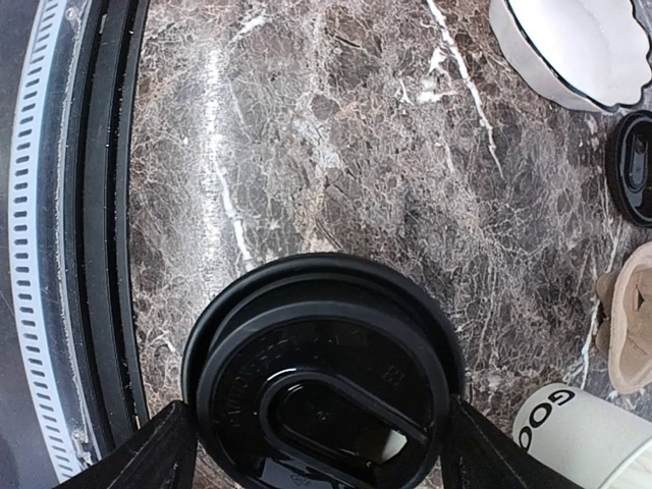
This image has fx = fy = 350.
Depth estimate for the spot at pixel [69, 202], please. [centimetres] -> approx. 20.6 centimetres
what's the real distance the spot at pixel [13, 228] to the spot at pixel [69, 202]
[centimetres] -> approx. 6.8 centimetres
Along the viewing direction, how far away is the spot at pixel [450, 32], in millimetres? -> approx. 194 millimetres
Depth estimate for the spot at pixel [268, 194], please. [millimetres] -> approx. 203 millimetres
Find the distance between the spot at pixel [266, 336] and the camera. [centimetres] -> approx. 8.4 centimetres
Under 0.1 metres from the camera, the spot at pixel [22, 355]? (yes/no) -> no
